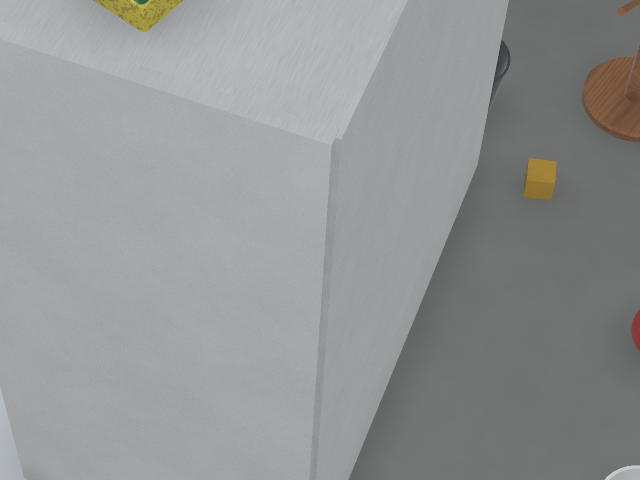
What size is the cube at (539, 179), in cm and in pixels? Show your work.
Real size ≈ 3.9 cm
Opposite edges: (537, 197), (542, 160)
Apparent size = √((542 − 537)² + (197 − 160)²) = 37 px
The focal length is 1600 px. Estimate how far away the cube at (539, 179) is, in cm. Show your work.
Distance = focal length × real size / apparent size = 1600 × 3.9 / 37 = 168.6 cm
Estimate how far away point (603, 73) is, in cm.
176.5
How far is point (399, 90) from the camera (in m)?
1.057
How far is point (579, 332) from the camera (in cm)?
158.8
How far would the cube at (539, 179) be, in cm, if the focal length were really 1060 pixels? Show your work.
Distance = focal length × real size / apparent size = 1060 × 3.9 / 37 = 111.7 cm
